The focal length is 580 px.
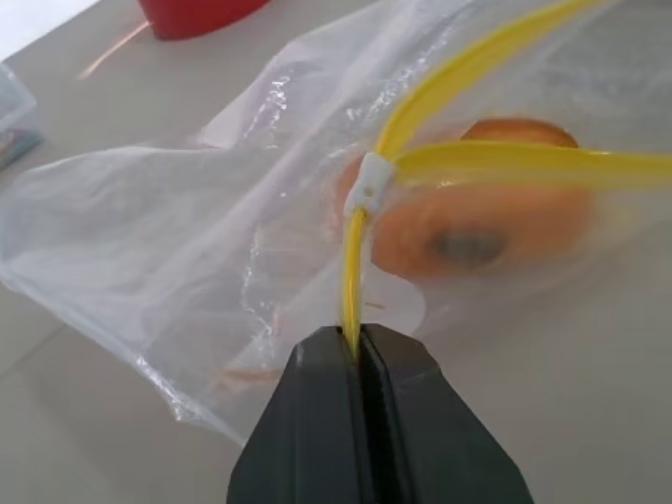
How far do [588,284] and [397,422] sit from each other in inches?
4.65

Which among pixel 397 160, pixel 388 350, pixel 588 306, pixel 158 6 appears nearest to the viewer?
pixel 388 350

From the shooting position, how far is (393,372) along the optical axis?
7.8cm

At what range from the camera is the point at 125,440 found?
172mm

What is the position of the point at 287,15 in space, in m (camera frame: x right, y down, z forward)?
(-0.033, -0.157, 0.396)

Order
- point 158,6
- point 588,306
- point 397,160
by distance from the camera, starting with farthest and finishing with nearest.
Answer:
point 158,6
point 588,306
point 397,160

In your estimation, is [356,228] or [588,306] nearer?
[356,228]

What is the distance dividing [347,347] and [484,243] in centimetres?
9.7

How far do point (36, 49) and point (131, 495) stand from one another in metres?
0.503

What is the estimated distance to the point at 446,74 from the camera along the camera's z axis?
116 millimetres

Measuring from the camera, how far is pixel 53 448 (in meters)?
0.179

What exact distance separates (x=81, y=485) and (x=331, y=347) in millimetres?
124

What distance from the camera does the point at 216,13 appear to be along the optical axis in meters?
0.411

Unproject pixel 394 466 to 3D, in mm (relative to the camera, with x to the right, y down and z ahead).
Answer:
(7, 25, 65)

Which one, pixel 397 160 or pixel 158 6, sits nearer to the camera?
pixel 397 160

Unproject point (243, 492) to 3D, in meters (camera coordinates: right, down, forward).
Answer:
(-0.010, 0.027, 0.062)

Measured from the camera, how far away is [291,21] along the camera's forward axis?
15.20 inches

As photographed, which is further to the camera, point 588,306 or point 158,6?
point 158,6

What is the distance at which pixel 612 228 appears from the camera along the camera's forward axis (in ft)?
0.583

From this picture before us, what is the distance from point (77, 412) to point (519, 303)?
0.147 meters

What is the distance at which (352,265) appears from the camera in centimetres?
9.8

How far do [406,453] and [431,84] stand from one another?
75 mm

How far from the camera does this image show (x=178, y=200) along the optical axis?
238mm
